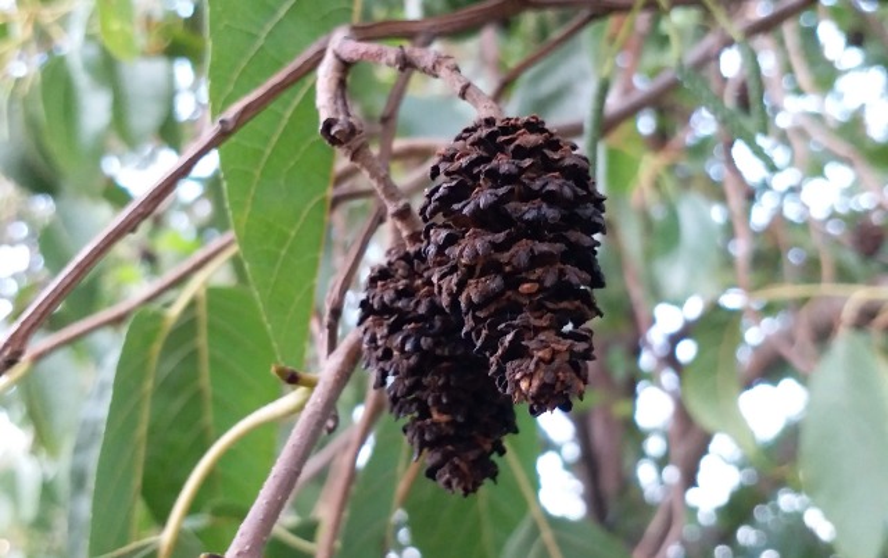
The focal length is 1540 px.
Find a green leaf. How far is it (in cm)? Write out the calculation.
Pixel: (185, 417)
Edges: (118, 547), (235, 289)
Size in the image = √((235 - 118)² + (547 - 289)²) = 283 px
Physical size ≈ 2.9 cm
Distance = focal length · physical size / size in the image = 1540 · 2.9 / 283 = 15.8 cm
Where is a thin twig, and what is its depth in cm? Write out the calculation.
Pixel: (355, 140)
Edges: (322, 63), (411, 243)
Size in the image = √((411 - 322)² + (243 - 63)²) = 201 px
Physical size ≈ 1.5 cm
Distance = focal length · physical size / size in the image = 1540 · 1.5 / 201 = 11.5 cm
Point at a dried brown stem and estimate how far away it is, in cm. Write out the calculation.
Pixel: (128, 304)
Edges: (22, 360), (233, 240)
Size in the image = √((233 - 22)² + (360 - 240)²) = 243 px
Physical size ≈ 2.5 cm
Distance = focal length · physical size / size in the image = 1540 · 2.5 / 243 = 15.8 cm
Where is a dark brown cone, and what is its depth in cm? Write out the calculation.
Pixel: (518, 253)
Edges: (493, 120), (548, 408)
Size in the image = √((548 - 493)² + (408 - 120)²) = 293 px
Physical size ≈ 2.0 cm
Distance = focal length · physical size / size in the image = 1540 · 2.0 / 293 = 10.5 cm
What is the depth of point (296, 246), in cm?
13.6
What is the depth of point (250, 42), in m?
0.13
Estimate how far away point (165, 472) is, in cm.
15.5
